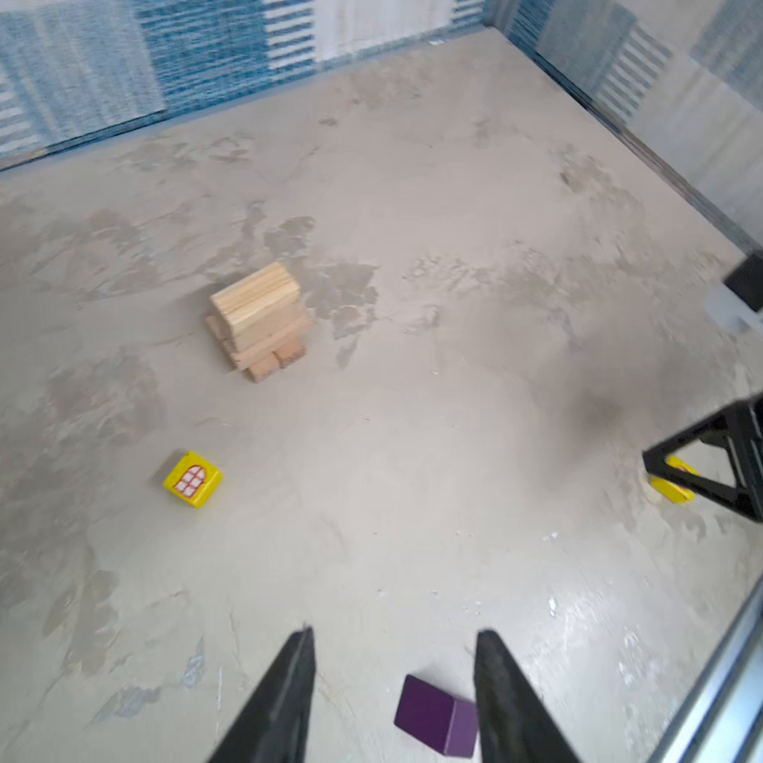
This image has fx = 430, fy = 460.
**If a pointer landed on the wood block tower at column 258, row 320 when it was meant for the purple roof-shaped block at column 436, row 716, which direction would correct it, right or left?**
right

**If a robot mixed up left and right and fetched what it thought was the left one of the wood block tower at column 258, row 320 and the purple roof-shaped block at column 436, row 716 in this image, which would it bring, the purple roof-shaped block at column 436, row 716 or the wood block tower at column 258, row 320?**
the purple roof-shaped block

